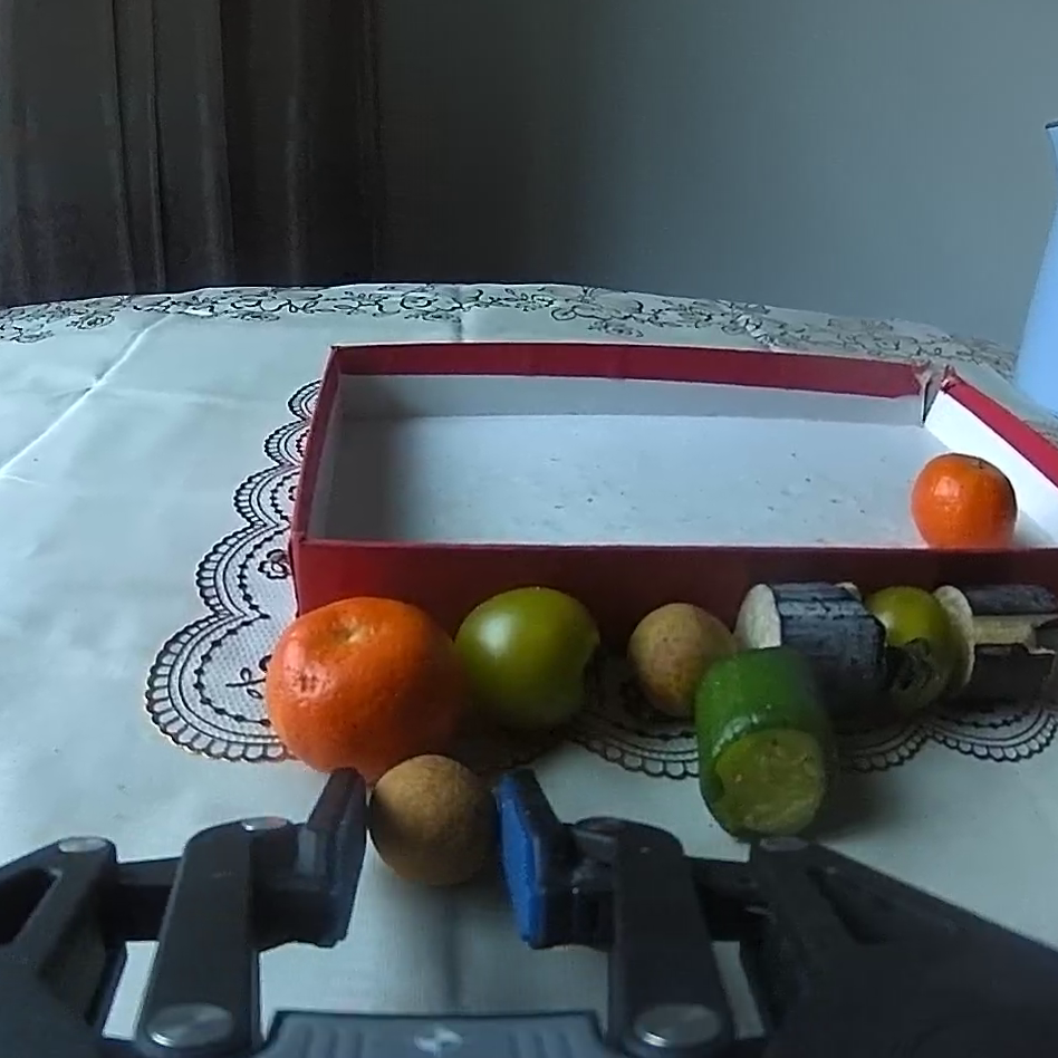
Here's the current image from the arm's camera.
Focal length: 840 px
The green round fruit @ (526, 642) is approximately 0.032 m in width.
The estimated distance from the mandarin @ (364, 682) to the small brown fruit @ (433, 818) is 0.038 m.
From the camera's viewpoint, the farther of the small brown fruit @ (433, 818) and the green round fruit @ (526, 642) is the green round fruit.
